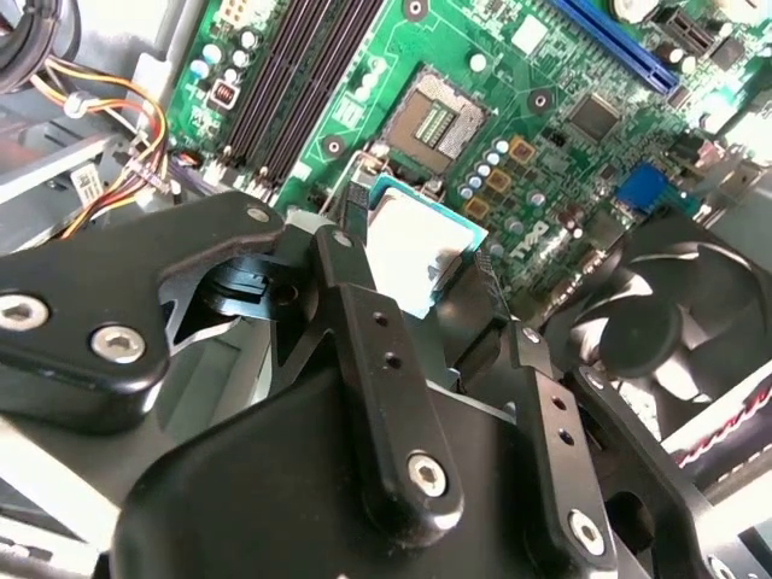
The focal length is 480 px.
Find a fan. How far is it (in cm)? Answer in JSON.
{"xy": [673, 322], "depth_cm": 17.6}
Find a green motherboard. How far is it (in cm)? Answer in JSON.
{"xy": [495, 101], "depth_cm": 23.5}
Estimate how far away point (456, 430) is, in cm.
8.5
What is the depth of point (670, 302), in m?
0.181
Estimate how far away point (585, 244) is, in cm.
27.3
